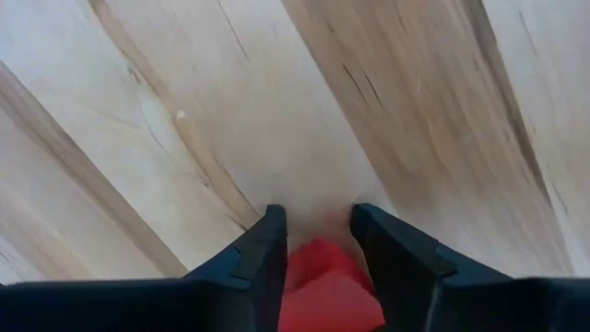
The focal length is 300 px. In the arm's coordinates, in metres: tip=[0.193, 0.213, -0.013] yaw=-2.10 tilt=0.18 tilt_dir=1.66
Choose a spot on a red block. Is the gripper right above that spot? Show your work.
Red block: at (323, 277)
Spot straight below the gripper: (330, 217)
Error right in the image ≈ 0.000 m
Error up in the image ≈ -0.004 m
Image right, in the arm's axes = (cos(yaw), sin(yaw)) = (cos(-2.10), sin(-2.10)) = (-0.505, -0.863)
Image up, in the arm's axes = (-sin(yaw), cos(yaw)) = (0.863, -0.505)
Move = error right * image right + error up * image up = 0.000 * (-0.505, -0.863) + (-0.004) * (0.863, -0.505) = (-0.003, 0.002) m
Goal = tip + move = (0.193, 0.213) + (-0.003, 0.002) = (0.190, 0.215) m
Length of the move = sqrt((-0.003)^2 + 0.002^2) = 0.004 m
Lined up (within 0.02 m)? 0.004 < 0.02, so yes
